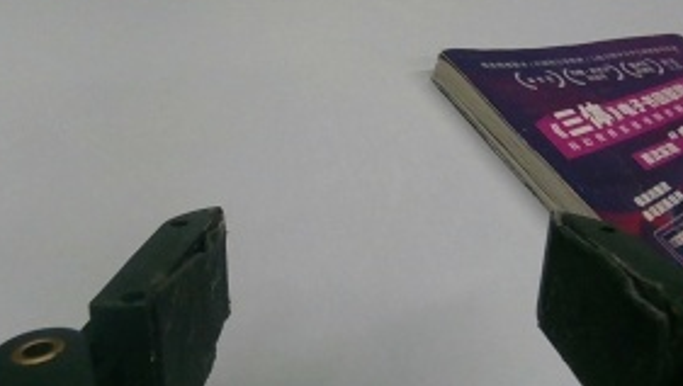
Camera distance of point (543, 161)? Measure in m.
Roughly 0.219 m.

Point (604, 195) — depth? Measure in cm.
Estimated at 21.1 cm.

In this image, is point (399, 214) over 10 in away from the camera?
No

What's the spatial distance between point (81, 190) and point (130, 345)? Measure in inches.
Best guess: 5.5 in.

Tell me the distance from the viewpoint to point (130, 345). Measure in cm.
Close to 6.7 cm.

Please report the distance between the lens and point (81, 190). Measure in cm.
Close to 18.8 cm.

